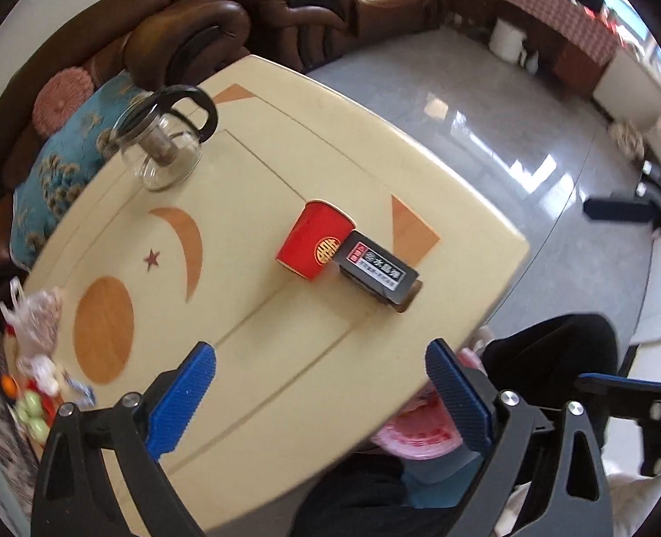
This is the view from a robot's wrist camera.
how far away is point <426, 137> from point <453, 276>
Use meters. Roughly is fine.
0.87 m.
Which is at a greater distance from the camera, point <524, 363> or point <108, 335>?
Point <524, 363>.
How far off is point <151, 373> from whoever took this picture? Use meters. Roughly is fine.
0.32 m.
Which one is less deep in the scene, point <382, 224> or point <426, 137>?
Point <382, 224>.
Under 0.15 m from the camera, point <453, 276>? Reply YES or NO.
NO.
Tell me how far it is between point <151, 373> and point <382, 224>. Use meters. Roughly is fine.
0.41 m.
